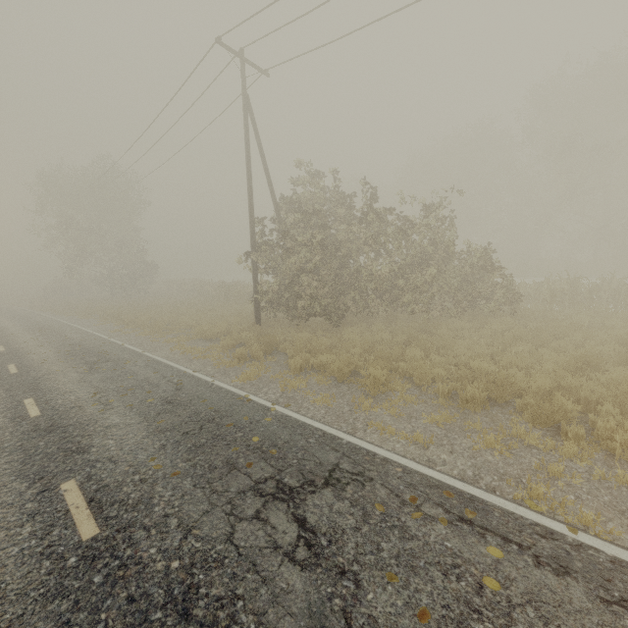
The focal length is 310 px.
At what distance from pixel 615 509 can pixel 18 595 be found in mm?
6817

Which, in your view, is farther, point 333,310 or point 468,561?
point 333,310

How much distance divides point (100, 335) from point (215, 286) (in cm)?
1366

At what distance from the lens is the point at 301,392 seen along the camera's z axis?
7980 mm

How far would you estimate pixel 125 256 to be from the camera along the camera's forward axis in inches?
1298

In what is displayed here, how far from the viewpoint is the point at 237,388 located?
843 cm

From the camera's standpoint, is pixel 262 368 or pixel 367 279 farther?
pixel 367 279

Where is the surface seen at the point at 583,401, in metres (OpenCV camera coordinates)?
(5.50, 1.79, 6.41)

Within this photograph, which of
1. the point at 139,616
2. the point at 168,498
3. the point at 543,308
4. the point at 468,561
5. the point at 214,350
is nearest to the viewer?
the point at 139,616

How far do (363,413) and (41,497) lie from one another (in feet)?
18.0

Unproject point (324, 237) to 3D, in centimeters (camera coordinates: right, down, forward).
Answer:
(44, -321, 1326)

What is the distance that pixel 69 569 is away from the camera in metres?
3.38

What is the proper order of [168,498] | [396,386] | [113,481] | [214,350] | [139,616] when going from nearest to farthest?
[139,616], [168,498], [113,481], [396,386], [214,350]

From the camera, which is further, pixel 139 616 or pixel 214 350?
pixel 214 350

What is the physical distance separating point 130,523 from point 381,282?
433 inches

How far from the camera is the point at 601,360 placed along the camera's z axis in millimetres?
7621

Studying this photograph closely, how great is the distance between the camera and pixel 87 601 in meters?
3.04

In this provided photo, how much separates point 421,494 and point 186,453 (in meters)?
3.76

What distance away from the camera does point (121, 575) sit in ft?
10.7

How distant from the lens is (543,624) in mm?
2633

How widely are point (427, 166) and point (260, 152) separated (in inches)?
1274

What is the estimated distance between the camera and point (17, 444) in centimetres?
600

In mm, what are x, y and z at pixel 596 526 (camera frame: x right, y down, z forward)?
(3315, 2496, 3689)
